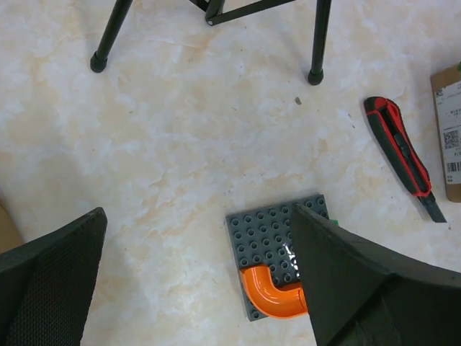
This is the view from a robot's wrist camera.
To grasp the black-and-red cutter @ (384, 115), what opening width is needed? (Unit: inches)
Just about 1.3 in.
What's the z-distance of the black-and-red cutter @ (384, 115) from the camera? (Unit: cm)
Roughly 40.5 cm.
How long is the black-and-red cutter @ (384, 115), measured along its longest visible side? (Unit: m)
My estimate is 0.163 m.
